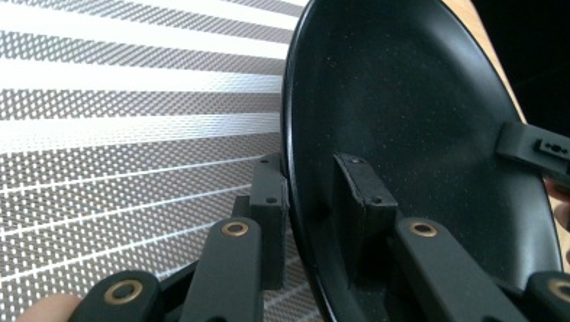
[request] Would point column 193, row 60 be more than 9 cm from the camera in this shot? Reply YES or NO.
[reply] YES
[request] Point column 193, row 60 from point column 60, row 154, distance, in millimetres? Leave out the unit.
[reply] 72
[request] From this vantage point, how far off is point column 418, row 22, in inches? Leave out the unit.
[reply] 7.7
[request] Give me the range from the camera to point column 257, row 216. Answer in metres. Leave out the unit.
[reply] 0.076
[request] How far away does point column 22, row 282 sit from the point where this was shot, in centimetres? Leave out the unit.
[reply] 9.1
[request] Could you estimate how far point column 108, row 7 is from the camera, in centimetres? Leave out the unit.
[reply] 13.3
